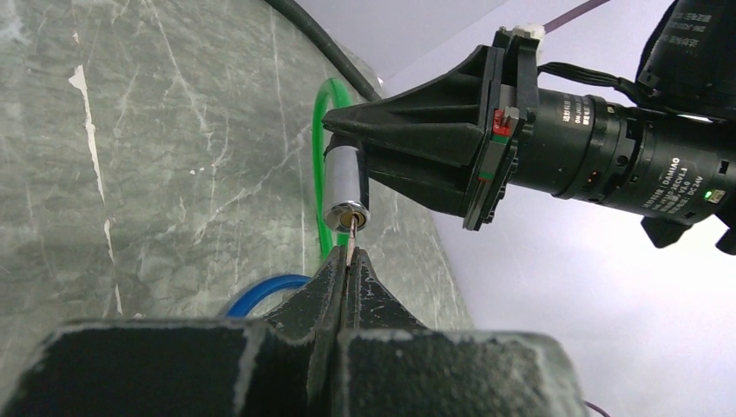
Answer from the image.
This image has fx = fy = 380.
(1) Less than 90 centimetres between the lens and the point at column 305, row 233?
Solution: yep
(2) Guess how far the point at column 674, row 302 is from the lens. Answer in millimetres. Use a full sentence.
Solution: The depth of the point at column 674, row 302 is 592 millimetres.
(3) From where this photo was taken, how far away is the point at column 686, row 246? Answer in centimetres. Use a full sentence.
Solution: The estimated depth of the point at column 686, row 246 from the camera is 58.8 centimetres.
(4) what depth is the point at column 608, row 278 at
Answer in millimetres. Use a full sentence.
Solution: The point at column 608, row 278 lies at roughly 639 millimetres from the camera.
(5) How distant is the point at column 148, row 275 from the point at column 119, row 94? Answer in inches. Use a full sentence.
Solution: The Euclidean distance from the point at column 119, row 94 to the point at column 148, row 275 measures 5.4 inches.
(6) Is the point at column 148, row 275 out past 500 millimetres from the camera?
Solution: nope
